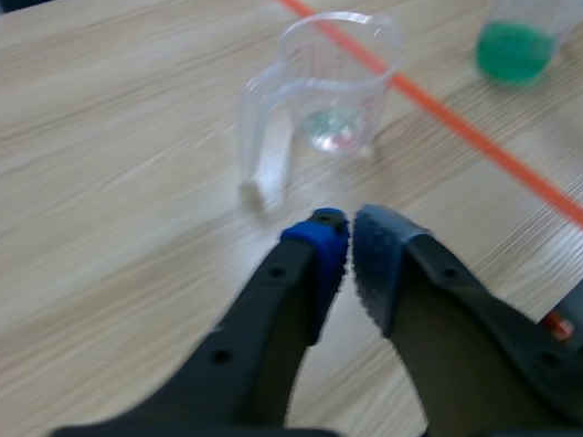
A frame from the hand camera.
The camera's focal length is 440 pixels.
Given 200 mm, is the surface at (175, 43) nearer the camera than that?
Nope
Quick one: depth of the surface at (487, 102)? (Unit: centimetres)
42 cm
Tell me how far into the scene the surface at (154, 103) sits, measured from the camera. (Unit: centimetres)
42 cm
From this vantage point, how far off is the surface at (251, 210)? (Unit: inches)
13 in
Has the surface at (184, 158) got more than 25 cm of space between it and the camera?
Yep
